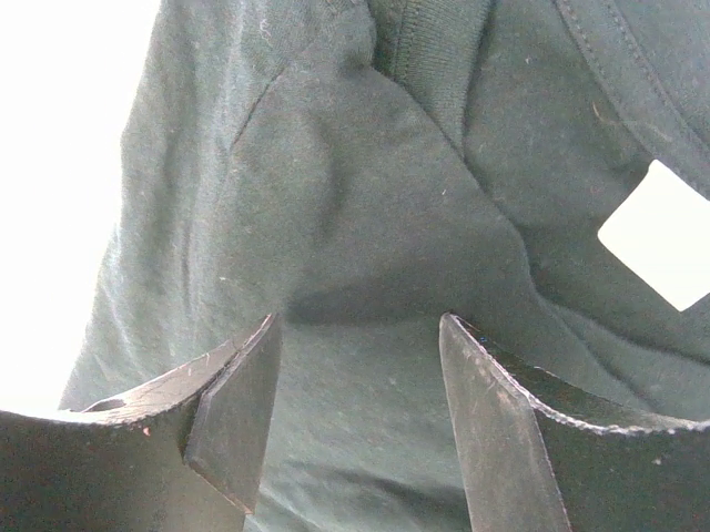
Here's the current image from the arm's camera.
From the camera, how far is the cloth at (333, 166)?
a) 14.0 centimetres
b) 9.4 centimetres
a) 14.0 centimetres

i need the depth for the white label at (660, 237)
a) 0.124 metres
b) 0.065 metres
a) 0.124 metres

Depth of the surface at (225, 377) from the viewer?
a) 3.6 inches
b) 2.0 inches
a) 3.6 inches

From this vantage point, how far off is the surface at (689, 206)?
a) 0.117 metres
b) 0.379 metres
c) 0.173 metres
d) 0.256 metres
a) 0.117 metres

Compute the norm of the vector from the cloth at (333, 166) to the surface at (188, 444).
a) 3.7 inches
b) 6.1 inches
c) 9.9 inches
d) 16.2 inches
a) 3.7 inches

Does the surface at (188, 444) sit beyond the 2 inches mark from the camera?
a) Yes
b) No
a) Yes

